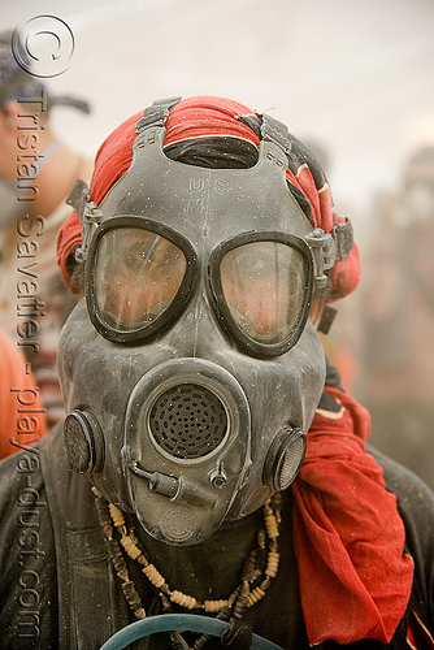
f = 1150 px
How far away from the viewer does the red head wrap sit? Give it in cm.
76
Measure longest side of the mask chin section @ (186, 449). Give it in cm.
11
Compute the real length of the gas mask @ (195, 341). Give it in cm.
28
In this image, is the red bandana @ (347, 533) narrower than 17 cm? (yes/no)
Yes.
